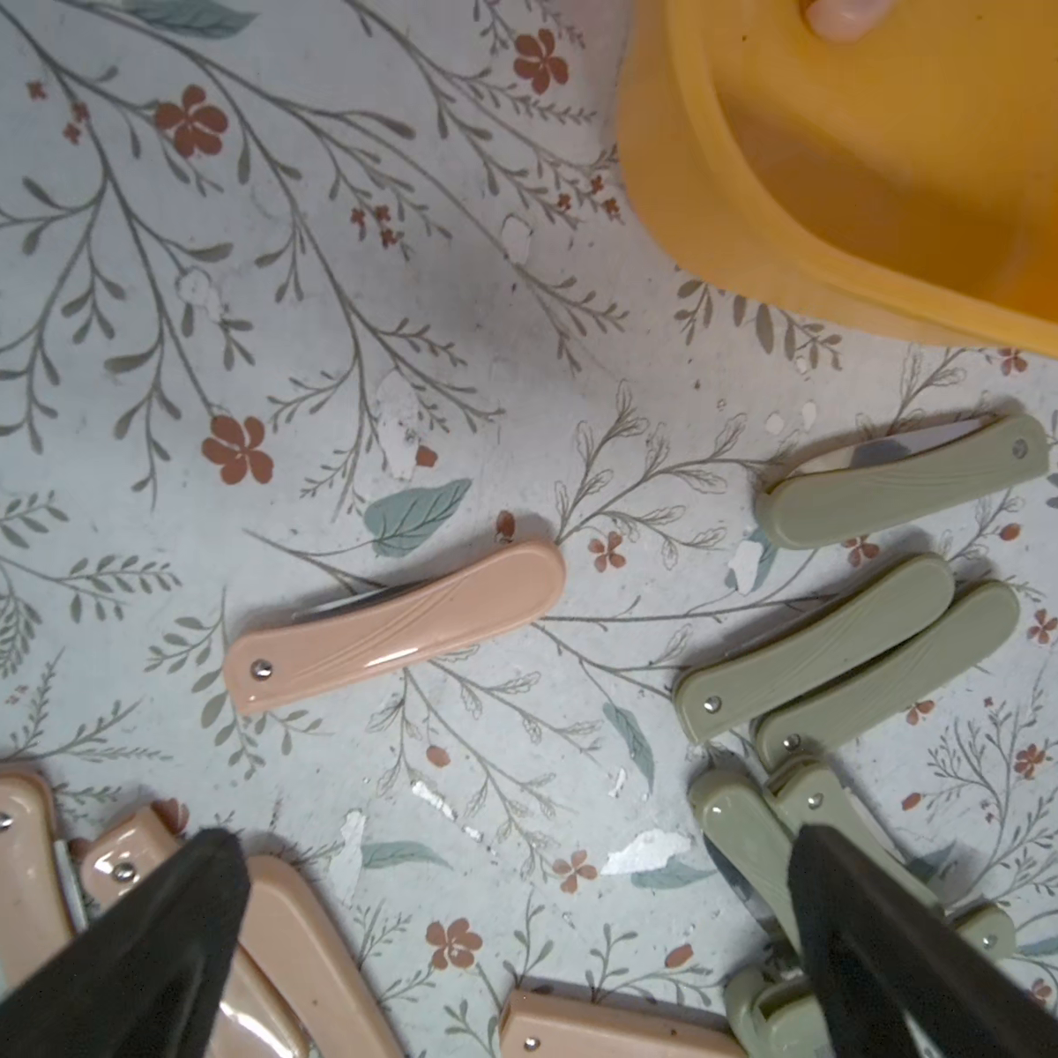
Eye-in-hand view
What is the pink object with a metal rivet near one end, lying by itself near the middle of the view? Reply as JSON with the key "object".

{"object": "folding knife"}

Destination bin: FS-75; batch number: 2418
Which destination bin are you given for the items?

The destination bin is FS-75.

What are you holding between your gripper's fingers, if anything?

Nothing, the gripper is open

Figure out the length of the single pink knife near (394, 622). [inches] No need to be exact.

4 in

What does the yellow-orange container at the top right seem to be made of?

It seems to be made of plastic.

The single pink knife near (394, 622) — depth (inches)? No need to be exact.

7 in

